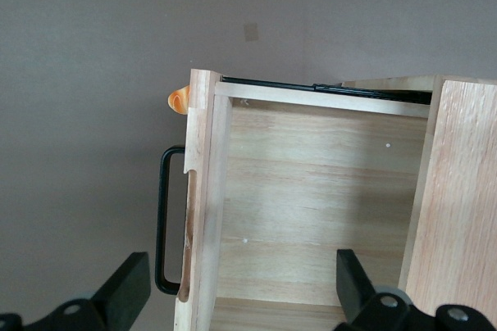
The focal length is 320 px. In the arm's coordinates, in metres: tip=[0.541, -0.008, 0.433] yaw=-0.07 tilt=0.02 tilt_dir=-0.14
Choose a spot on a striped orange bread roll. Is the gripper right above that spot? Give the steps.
Striped orange bread roll: pixel (177, 101)
Where the gripper would land: (249, 151)
Offset right in the image ~ -0.127 m
Offset up in the image ~ 0.053 m
Image right, in the arm's axes = (cos(yaw), sin(yaw)) = (cos(-0.07), sin(-0.07)) = (0.998, -0.070)
Image up, in the arm's axes = (-sin(yaw), cos(yaw)) = (0.070, 0.998)
Move = offset right * image right + offset up * image up = -0.127 * (0.998, -0.070) + 0.053 * (0.070, 0.998) = (-0.123, 0.062) m
Target = tip + move = (0.541, -0.008) + (-0.123, 0.062) = (0.418, 0.054) m
Length of the move = sqrt((-0.123)**2 + 0.062**2) = 0.138 m
Lined up (within 0.02 m)? 0.138 >= 0.02, so no
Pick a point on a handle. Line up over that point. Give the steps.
Handle: pixel (170, 287)
Where the gripper would land: (249, 151)
Offset right in the image ~ -0.090 m
Offset up in the image ~ -0.144 m
Image right, in the arm's axes = (cos(yaw), sin(yaw)) = (cos(-0.07), sin(-0.07)) = (0.998, -0.070)
Image up, in the arm's axes = (-sin(yaw), cos(yaw)) = (0.070, 0.998)
Move = offset right * image right + offset up * image up = -0.090 * (0.998, -0.070) + (-0.144) * (0.070, 0.998) = (-0.100, -0.137) m
Target = tip + move = (0.541, -0.008) + (-0.100, -0.137) = (0.441, -0.145) m
Length of the move = sqrt((-0.100)**2 + (-0.137)**2) = 0.170 m
Lined up already (within 0.02 m)? 0.170 >= 0.02, so no
